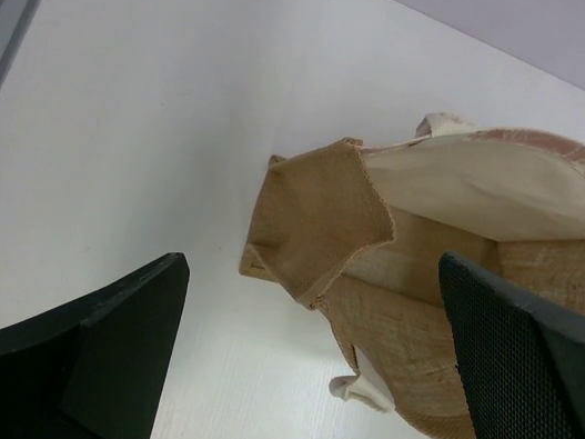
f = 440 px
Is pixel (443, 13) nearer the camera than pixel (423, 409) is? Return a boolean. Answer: false
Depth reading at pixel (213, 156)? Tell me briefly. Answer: About 50.6 centimeters.
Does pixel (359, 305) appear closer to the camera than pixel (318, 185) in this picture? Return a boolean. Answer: false
